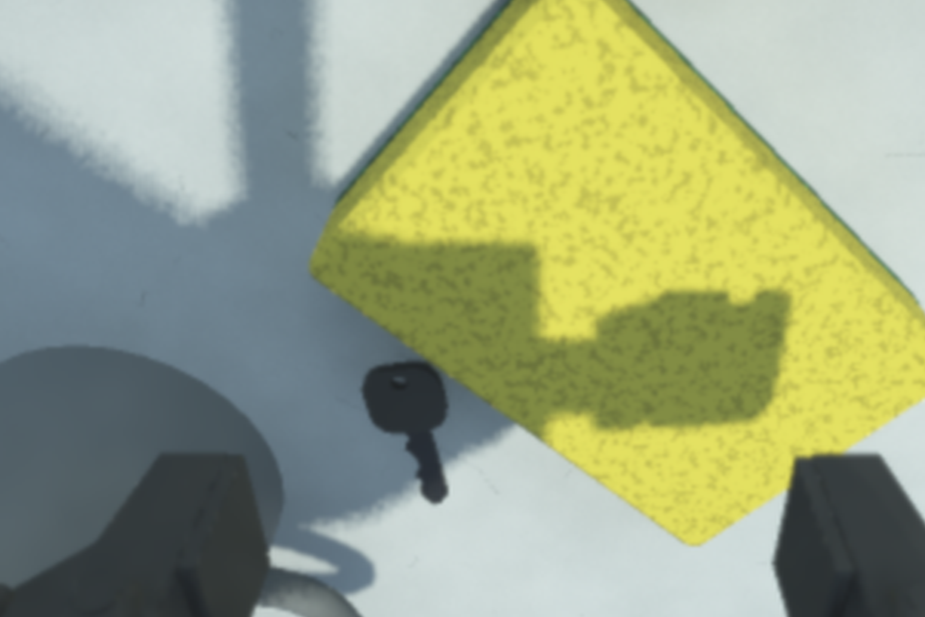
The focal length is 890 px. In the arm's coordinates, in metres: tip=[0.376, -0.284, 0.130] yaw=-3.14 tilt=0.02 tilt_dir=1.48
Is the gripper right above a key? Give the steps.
Key: at (410, 415)
Where the gripper would land: (526, 297)
Offset right in the picture: about -0.029 m
Offset up in the picture: about -0.049 m
Picture right, in the arm's axes = (cos(yaw), sin(yaw)) = (cos(-3.14), sin(-3.14)) = (-1.000, -0.002)
Picture up, in the arm's axes = (-sin(yaw), cos(yaw)) = (0.002, -1.000)
Move = offset right * picture right + offset up * picture up = -0.029 * (-1.000, -0.002) + (-0.049) * (0.002, -1.000) = (0.029, 0.049) m
Target = tip + move = (0.376, -0.284) + (0.029, 0.049) = (0.405, -0.235) m
Distance to move = sqrt(0.029^2 + 0.049^2) = 0.057 m
Lined up (within 0.02 m)? 0.057 >= 0.02, so no
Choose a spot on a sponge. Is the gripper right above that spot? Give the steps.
Sponge: at (625, 262)
Where the gripper would land: (526, 297)
Offset right in the picture: about 0.018 m
Offset up in the picture: about 0.008 m
Picture right, in the arm's axes = (cos(yaw), sin(yaw)) = (cos(-3.14), sin(-3.14)) = (-1.000, -0.002)
Picture up, in the arm's axes = (-sin(yaw), cos(yaw)) = (0.002, -1.000)
Move = offset right * picture right + offset up * picture up = 0.018 * (-1.000, -0.002) + 0.008 * (0.002, -1.000) = (-0.018, -0.008) m
Target = tip + move = (0.376, -0.284) + (-0.018, -0.008) = (0.358, -0.292) m
Distance to move = sqrt((-0.018)^2 + (-0.008)^2) = 0.01970 m
Lined up (within 0.02 m)? 0.01970 < 0.02, so yes
